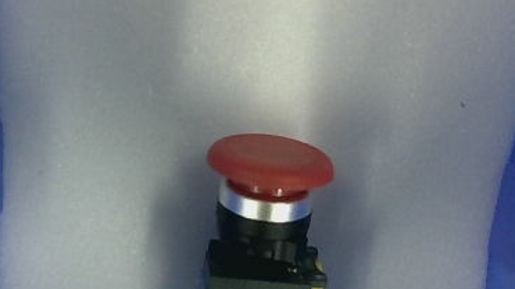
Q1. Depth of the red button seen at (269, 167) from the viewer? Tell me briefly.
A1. The camera is separated from the red button seen at (269, 167) by 7.5 inches.

